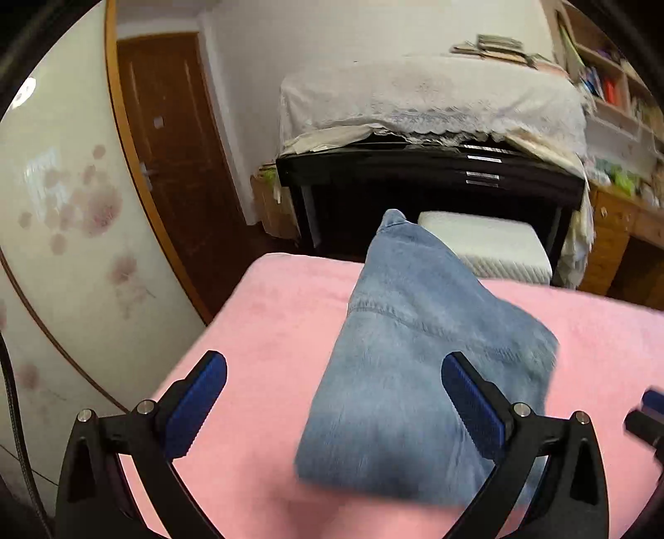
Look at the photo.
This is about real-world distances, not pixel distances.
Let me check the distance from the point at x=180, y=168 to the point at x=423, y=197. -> 1.764 metres
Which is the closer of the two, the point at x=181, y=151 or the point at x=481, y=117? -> The point at x=481, y=117
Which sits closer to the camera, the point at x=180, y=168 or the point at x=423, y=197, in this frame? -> The point at x=423, y=197
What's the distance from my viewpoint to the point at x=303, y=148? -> 1.162 metres
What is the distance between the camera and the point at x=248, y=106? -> 1.661 metres
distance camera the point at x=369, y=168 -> 1.079 metres
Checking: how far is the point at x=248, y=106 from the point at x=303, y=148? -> 1.060 metres
